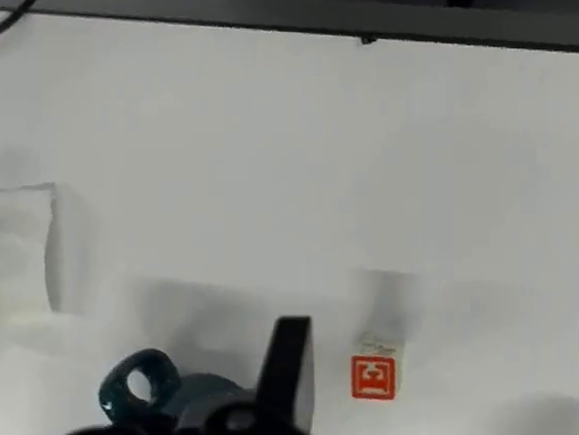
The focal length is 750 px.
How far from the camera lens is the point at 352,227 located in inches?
21.48

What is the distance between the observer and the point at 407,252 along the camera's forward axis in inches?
21.12

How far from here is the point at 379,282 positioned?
21.51 inches

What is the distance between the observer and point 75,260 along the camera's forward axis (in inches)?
24.27

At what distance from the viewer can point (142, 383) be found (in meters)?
0.613

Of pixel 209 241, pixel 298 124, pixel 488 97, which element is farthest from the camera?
pixel 209 241

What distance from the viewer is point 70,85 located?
0.593 meters

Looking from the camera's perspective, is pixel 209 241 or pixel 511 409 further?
pixel 209 241

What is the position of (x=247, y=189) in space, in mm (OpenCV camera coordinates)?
(-29, -20, 565)

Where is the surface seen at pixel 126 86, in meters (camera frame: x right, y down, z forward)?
(-0.119, -0.096, 0.580)

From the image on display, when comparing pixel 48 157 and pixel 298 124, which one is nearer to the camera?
pixel 298 124

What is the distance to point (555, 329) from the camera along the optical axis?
1.684 ft

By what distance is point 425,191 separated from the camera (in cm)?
52.6

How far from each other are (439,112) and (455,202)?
0.063 meters

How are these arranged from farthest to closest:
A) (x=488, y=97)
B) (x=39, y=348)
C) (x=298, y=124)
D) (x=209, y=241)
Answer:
1. (x=39, y=348)
2. (x=209, y=241)
3. (x=298, y=124)
4. (x=488, y=97)

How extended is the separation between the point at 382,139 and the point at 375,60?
0.179 ft

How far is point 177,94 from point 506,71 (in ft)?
0.782

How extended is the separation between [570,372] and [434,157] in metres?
0.181

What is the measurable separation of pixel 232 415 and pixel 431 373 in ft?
1.483

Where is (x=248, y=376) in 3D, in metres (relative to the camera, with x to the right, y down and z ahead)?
(-0.030, 0.124, 0.589)

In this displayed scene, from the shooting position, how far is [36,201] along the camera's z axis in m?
0.610

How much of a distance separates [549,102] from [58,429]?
47.1 centimetres

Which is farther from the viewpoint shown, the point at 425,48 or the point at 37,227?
the point at 37,227
